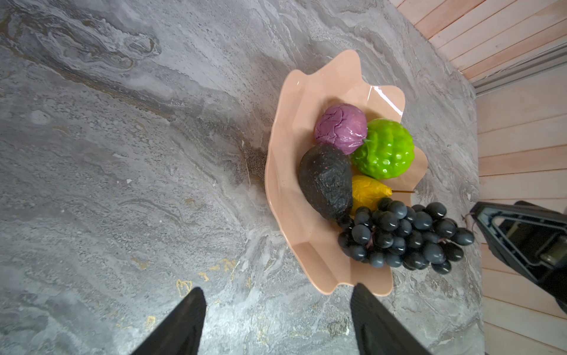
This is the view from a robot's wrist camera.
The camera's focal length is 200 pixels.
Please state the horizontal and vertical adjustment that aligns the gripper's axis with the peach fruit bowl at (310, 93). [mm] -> Right 39 mm, then up 72 mm
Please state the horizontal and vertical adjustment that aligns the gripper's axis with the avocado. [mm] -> Right 53 mm, then up 2 mm
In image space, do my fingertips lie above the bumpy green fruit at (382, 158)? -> No
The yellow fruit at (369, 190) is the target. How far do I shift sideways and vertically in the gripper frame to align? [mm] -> Right 111 mm, then down 26 mm
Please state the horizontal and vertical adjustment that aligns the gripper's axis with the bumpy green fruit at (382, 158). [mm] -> Right 126 mm, then up 7 mm
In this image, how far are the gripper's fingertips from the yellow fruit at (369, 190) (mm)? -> 185 mm
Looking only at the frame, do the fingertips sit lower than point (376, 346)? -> No
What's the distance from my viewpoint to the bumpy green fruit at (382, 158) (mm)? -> 232 mm
